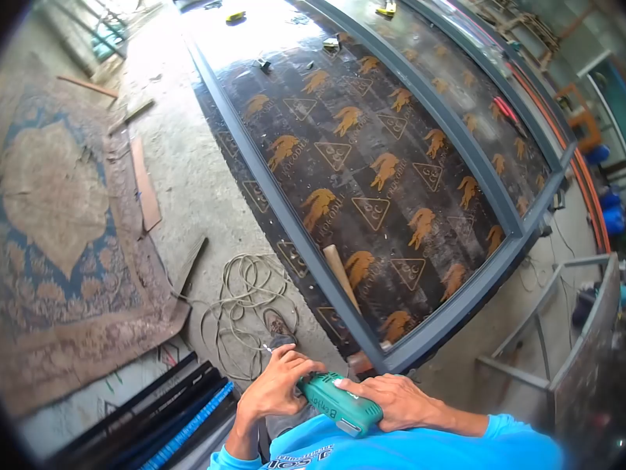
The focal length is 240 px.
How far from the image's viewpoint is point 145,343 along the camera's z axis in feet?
2.860

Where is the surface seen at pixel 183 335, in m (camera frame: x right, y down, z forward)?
(-0.784, 0.600, 1.202)

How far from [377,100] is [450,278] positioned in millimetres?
523

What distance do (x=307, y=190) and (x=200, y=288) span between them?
1020mm

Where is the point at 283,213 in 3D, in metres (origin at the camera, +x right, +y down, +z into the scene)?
(-0.055, -0.040, 0.443)

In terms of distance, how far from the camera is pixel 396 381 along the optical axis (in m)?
0.308

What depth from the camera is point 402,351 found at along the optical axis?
0.425 meters

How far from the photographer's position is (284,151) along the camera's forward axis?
1.812 ft

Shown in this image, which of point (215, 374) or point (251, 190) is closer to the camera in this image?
point (251, 190)

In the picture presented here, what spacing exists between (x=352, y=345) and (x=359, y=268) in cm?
18.1

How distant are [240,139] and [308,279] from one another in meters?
0.331

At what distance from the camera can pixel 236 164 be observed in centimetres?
54.5

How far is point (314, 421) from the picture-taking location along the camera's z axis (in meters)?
0.423

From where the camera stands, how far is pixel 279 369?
31.4 cm

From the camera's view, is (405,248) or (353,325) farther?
(405,248)

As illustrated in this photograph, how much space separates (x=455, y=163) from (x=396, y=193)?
0.740ft

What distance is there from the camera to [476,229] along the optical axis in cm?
54.7

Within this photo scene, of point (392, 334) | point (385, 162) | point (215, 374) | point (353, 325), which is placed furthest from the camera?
point (215, 374)

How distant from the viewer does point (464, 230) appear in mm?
544

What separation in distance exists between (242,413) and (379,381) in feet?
0.719

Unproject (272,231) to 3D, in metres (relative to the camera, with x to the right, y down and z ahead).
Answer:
(-0.090, -0.007, 0.526)

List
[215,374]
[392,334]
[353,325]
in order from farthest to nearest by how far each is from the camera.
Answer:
[215,374]
[392,334]
[353,325]
